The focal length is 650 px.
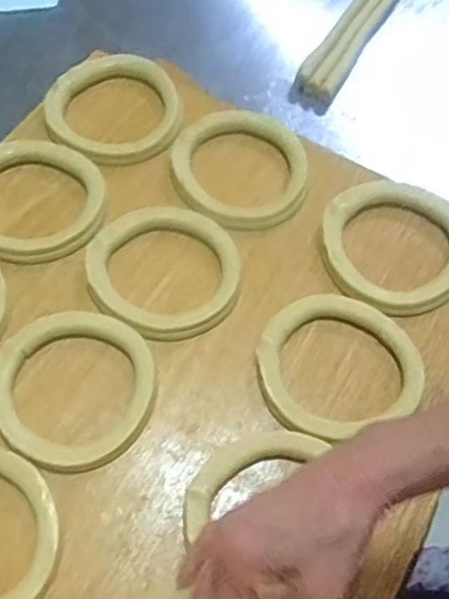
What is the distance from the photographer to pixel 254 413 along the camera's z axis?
566 millimetres

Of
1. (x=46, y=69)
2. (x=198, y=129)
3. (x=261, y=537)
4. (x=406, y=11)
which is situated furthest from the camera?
(x=406, y=11)

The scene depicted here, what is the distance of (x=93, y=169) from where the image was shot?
2.199 feet

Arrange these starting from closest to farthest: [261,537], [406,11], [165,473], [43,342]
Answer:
[261,537], [165,473], [43,342], [406,11]

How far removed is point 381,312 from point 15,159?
404mm

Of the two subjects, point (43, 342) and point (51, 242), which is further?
point (51, 242)

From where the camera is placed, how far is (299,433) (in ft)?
1.769

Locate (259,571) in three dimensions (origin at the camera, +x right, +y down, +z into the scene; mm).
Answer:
(18, 140, 323)

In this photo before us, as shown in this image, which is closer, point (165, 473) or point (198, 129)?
point (165, 473)

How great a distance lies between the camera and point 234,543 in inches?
12.83

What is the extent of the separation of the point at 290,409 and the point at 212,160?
0.303 m

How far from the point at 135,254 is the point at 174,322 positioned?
8.1 centimetres

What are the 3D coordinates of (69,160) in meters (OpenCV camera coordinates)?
(-0.163, -0.145, 0.694)

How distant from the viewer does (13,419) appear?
1.751 ft

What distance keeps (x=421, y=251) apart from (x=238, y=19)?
0.408m

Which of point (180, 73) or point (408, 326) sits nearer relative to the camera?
point (408, 326)

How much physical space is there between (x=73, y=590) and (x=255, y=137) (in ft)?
1.592

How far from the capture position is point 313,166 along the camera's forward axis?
706mm

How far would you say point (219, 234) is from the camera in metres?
0.653

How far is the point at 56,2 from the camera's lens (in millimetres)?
845

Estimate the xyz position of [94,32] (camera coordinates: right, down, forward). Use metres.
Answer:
(-0.162, -0.331, 0.833)

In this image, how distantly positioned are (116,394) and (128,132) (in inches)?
12.06

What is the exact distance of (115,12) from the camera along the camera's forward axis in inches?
33.71
